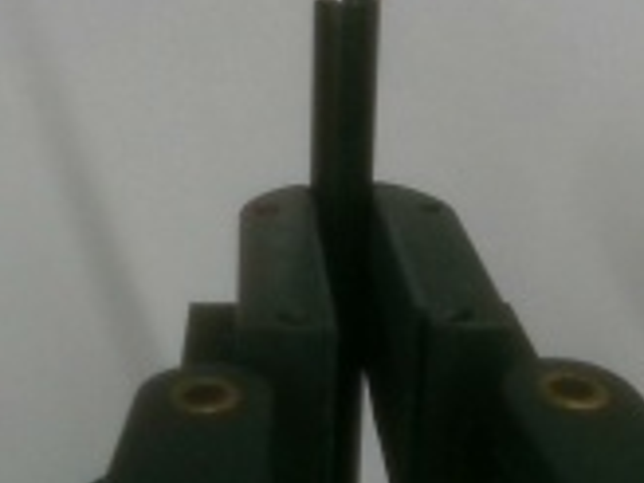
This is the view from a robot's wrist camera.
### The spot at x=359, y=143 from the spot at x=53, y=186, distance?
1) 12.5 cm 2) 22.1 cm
1

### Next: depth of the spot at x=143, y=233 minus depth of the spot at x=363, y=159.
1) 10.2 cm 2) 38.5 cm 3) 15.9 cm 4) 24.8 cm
1

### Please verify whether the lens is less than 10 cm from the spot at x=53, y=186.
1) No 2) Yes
1

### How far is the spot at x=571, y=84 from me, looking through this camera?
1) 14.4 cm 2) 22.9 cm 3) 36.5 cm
2

